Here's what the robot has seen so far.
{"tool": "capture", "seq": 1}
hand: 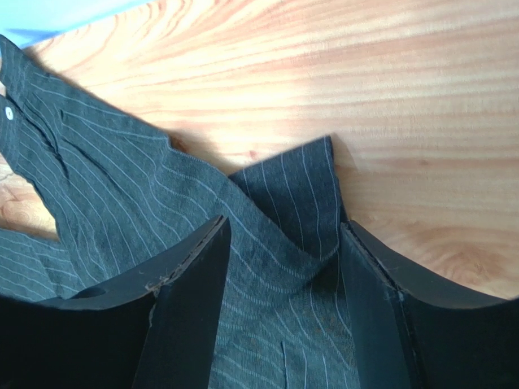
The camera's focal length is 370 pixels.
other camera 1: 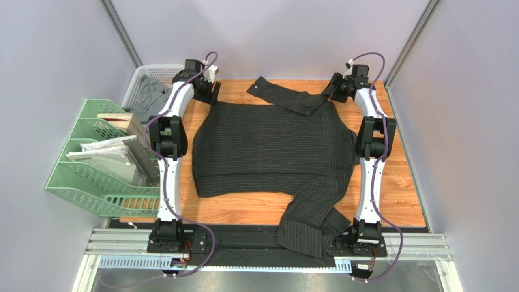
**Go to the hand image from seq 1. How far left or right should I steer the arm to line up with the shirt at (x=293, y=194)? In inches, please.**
Right by 0.2 inches

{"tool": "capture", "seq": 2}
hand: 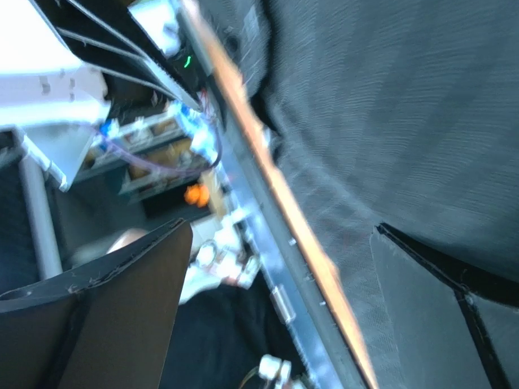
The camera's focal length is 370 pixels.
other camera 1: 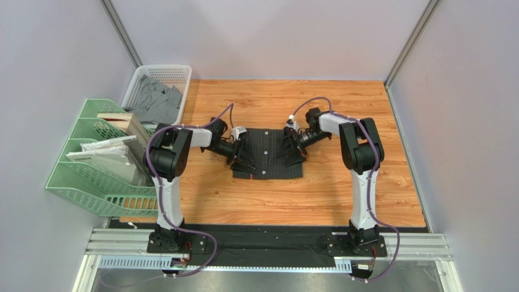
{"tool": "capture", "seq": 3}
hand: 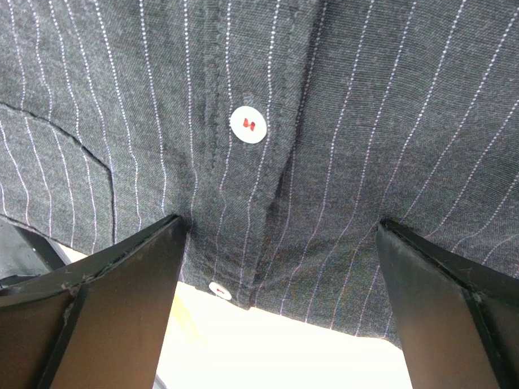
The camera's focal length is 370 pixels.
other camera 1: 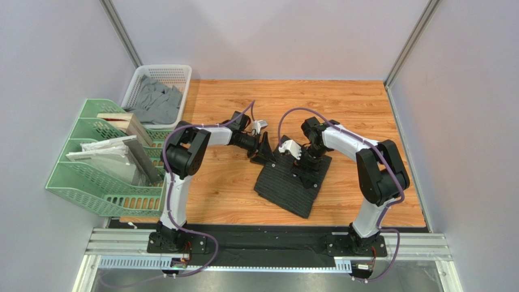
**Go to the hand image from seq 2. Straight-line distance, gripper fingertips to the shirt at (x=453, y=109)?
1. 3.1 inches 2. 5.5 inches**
1

